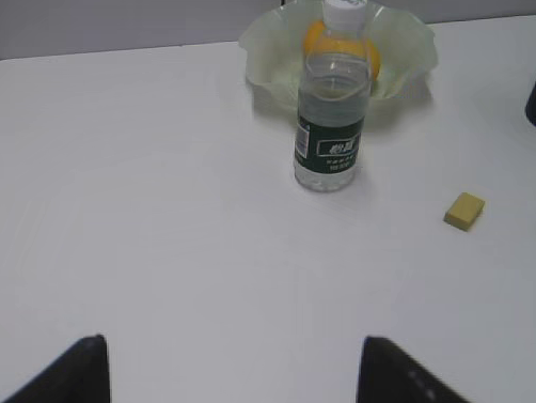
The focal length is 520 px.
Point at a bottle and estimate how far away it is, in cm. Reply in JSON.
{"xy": [332, 104], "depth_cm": 42.6}
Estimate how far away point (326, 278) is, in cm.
42.8
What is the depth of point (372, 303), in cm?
41.0
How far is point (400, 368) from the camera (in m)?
0.100
